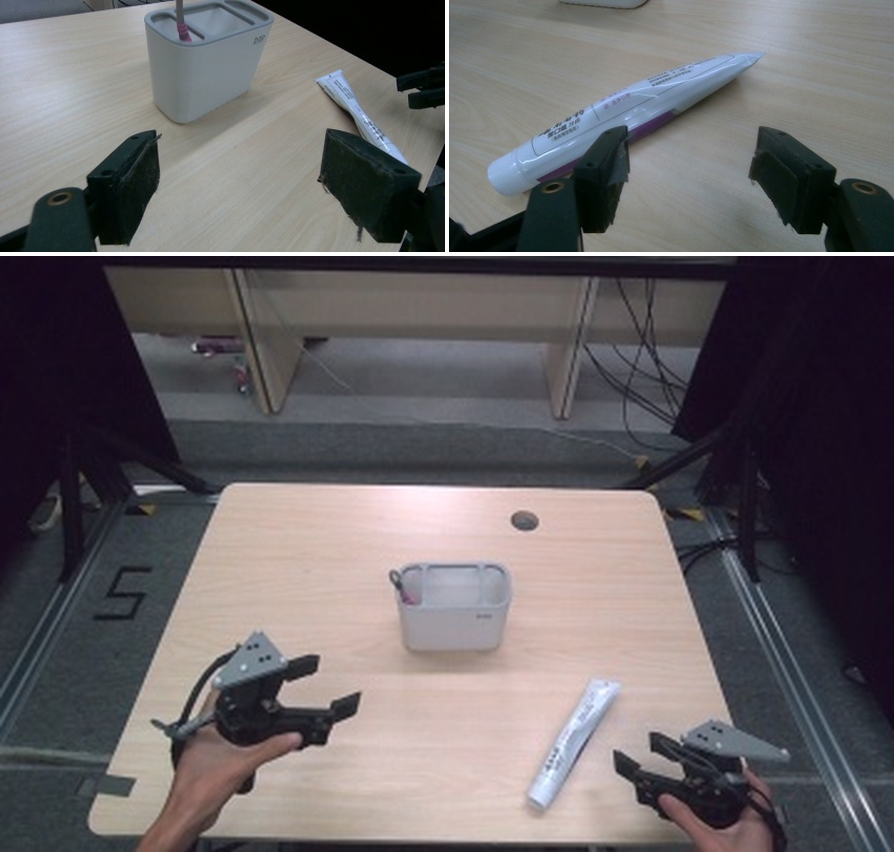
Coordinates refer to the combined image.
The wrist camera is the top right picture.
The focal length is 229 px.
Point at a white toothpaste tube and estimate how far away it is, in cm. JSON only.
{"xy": [622, 112], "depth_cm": 15.5}
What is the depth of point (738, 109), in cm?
16.9
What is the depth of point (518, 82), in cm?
23.0
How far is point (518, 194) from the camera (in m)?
0.161
